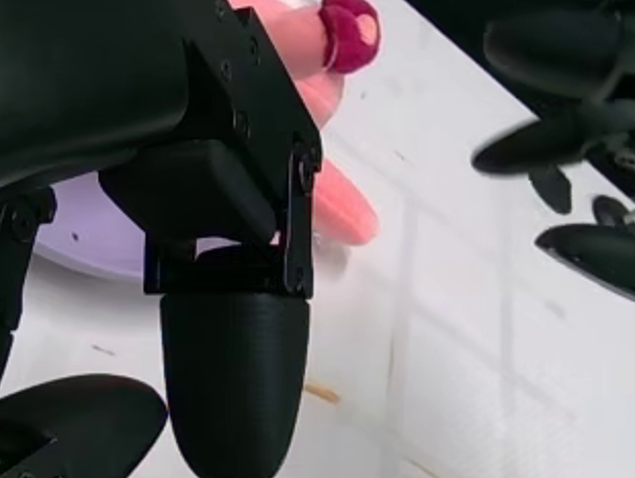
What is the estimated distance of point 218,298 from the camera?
0.13 m

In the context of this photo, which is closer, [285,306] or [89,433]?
[89,433]

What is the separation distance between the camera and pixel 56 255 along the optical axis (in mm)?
303

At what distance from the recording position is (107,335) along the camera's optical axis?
0.32 m

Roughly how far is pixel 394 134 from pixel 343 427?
0.23 m

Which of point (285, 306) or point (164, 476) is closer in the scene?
point (285, 306)

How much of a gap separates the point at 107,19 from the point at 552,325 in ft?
1.73

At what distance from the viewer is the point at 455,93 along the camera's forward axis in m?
0.64

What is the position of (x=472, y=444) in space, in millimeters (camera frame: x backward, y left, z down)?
(-448, -83, 112)

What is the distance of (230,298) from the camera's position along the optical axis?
0.13 m

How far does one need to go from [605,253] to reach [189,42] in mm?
199

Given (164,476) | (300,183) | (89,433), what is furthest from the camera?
(164,476)

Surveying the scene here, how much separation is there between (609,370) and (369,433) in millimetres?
264

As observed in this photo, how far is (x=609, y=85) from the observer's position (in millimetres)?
240

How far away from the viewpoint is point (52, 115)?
0.241ft

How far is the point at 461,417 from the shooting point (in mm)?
454

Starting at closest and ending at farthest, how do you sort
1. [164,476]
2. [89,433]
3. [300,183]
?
[89,433] < [300,183] < [164,476]

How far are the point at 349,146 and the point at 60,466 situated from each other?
0.42m

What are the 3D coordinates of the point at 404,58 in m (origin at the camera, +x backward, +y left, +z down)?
(-0.616, -0.060, -0.128)

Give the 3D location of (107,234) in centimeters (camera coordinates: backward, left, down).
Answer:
(-32.9, 8.6, -0.2)

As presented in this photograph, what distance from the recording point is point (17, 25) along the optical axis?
0.227 feet

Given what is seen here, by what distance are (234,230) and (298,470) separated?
252mm
